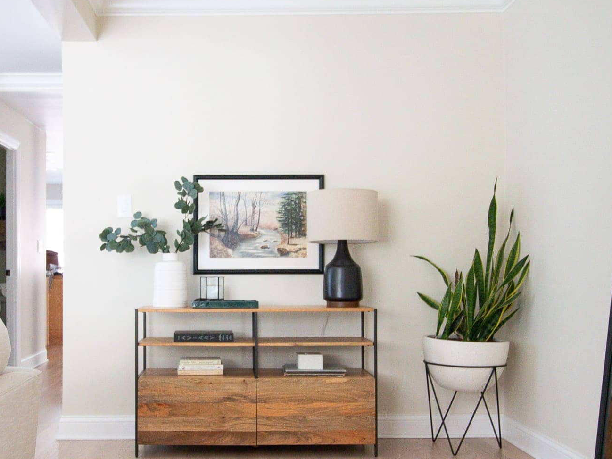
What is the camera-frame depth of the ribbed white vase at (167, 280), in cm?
339.3
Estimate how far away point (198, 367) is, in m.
3.303
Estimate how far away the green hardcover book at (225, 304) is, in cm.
337.1
